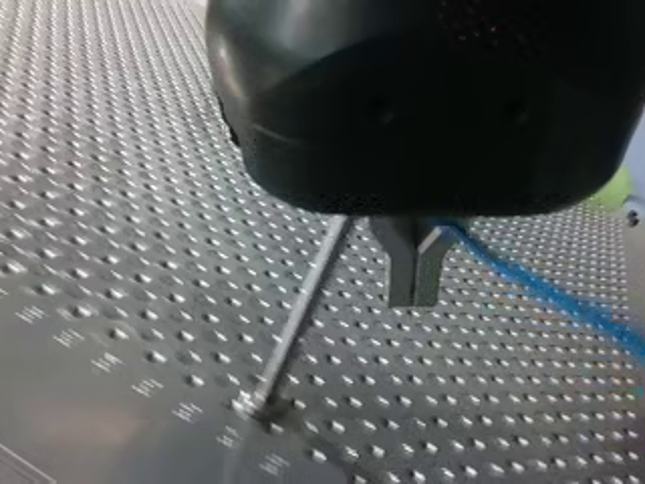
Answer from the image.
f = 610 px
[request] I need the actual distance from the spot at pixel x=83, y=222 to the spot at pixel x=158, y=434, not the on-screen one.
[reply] About 0.146 meters, straight-line.
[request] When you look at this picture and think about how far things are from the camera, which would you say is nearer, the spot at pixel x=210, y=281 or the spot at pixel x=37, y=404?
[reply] That would be the spot at pixel x=37, y=404.
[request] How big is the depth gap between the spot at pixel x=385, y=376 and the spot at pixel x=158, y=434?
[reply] My estimate is 0.076 meters.
